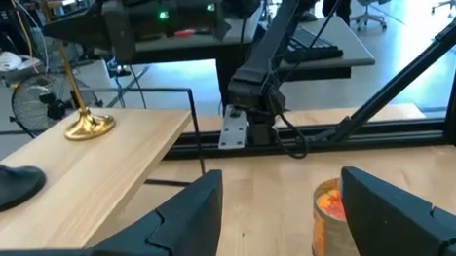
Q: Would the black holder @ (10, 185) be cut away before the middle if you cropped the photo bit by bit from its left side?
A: yes
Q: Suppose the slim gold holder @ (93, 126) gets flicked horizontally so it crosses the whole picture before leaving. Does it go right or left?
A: right
